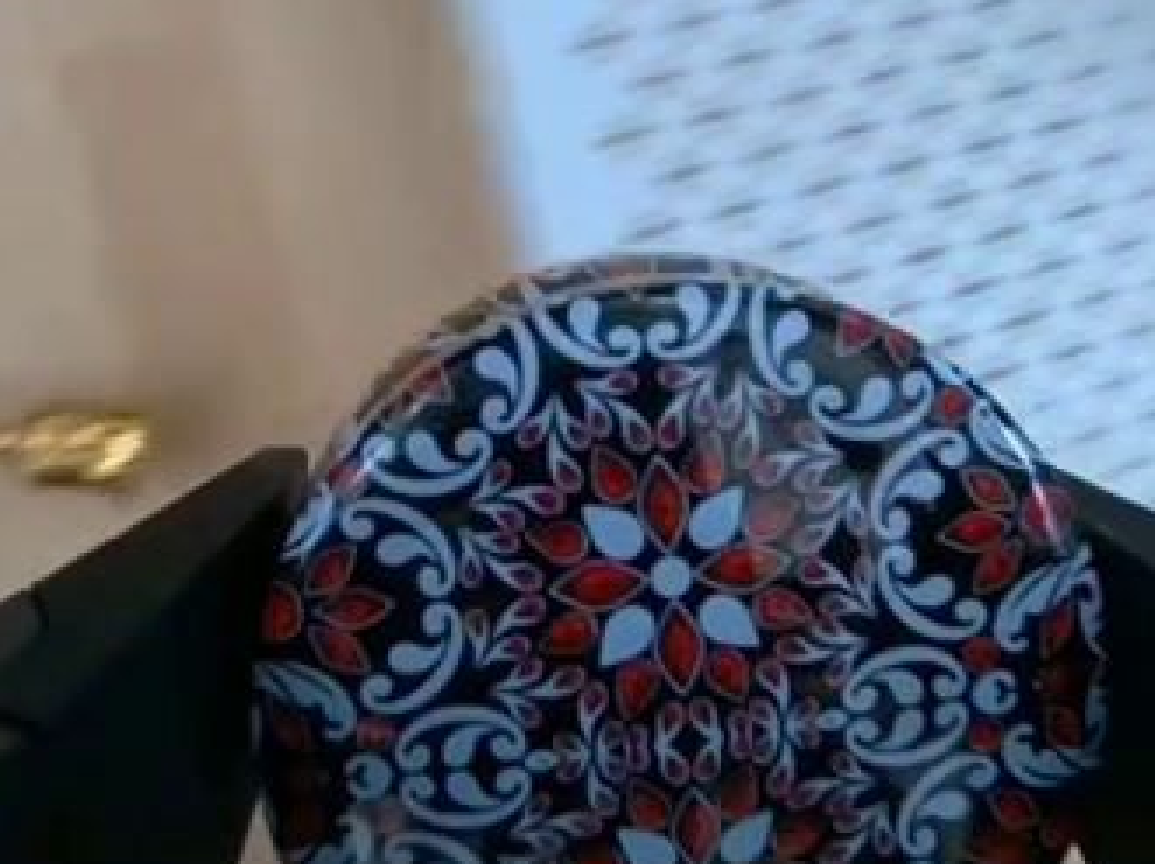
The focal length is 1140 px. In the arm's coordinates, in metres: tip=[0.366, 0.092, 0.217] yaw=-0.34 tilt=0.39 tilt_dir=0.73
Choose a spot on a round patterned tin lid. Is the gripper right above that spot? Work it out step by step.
Round patterned tin lid: at (680, 687)
Where the gripper would land: (658, 498)
Offset right in the image ≈ -0.006 m
Offset up in the image ≈ -0.009 m
Image right, in the arm's axes = (cos(yaw), sin(yaw)) = (cos(-0.34), sin(-0.34)) = (0.943, -0.333)
Image up, in the arm's axes = (-sin(yaw), cos(yaw)) = (0.333, 0.943)
Move = offset right × image right + offset up × image up = -0.006 × (0.943, -0.333) + (-0.009) × (0.333, 0.943) = (-0.009, -0.006) m
Target = tip + move = (0.366, 0.092) + (-0.009, -0.006) = (0.357, 0.086) m
Length of the move = √((-0.009)² + (-0.006)²) = 0.011 m
Lined up (within 0.02 m)? 0.011 < 0.02, so yes
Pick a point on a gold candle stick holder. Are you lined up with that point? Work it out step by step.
Gold candle stick holder: at (75, 442)
Where the gripper would land: (658, 498)
Offset right in the image ≈ -0.100 m
Offset up in the image ≈ -0.024 m, after correcting for the viewing angle (in raw pixels, the point is above the landing spot)
Image right, in the arm's axes = (cos(yaw), sin(yaw)) = (cos(-0.34), sin(-0.34)) = (0.943, -0.333)
Image up, in the arm's axes = (-sin(yaw), cos(yaw)) = (0.333, 0.943)
Move = offset right × image right + offset up × image up = -0.100 × (0.943, -0.333) + (-0.024) × (0.333, 0.943) = (-0.102, 0.011) m
Target = tip + move = (0.366, 0.092) + (-0.102, 0.011) = (0.264, 0.103) m
Length of the move = √((-0.102)² + 0.011²) = 0.103 m
Lined up (within 0.02 m)? 0.103 ≥ 0.02, so no
